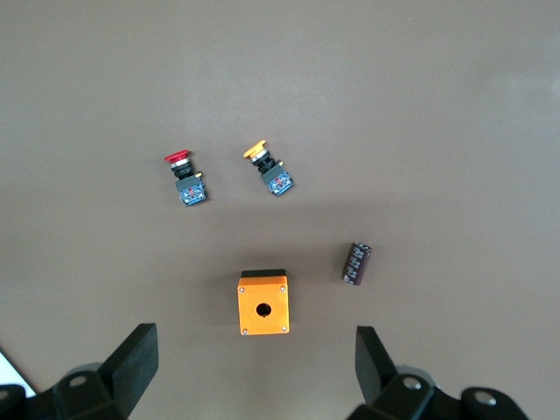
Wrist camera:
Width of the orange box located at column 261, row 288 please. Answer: 2.8 in
